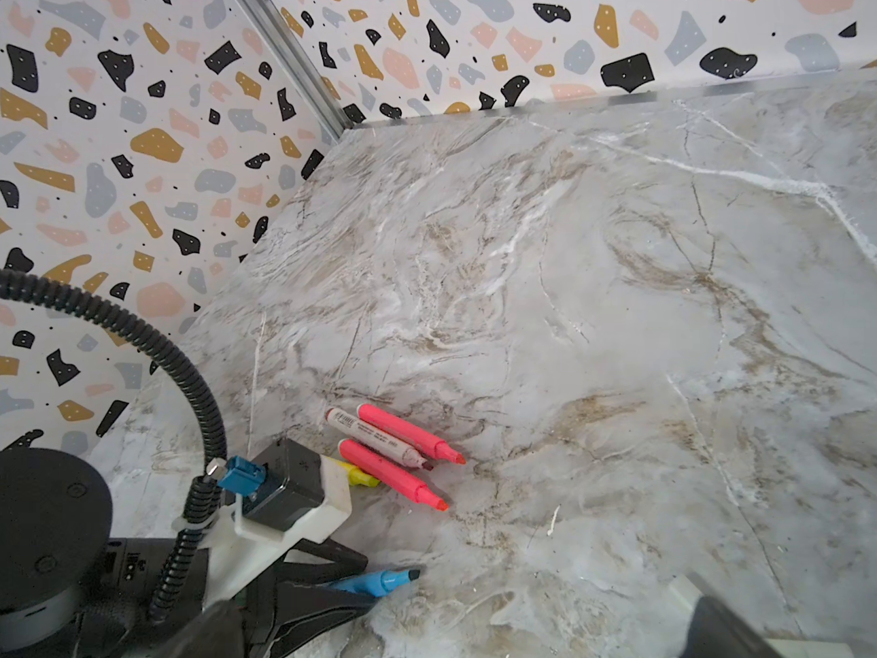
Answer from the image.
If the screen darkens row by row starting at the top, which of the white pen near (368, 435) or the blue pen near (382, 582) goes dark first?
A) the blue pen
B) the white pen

B) the white pen

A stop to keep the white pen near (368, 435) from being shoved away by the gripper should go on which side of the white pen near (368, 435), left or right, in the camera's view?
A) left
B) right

A) left

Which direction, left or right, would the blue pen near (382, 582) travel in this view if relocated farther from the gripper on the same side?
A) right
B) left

B) left

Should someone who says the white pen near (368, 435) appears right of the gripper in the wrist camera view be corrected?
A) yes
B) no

A) yes

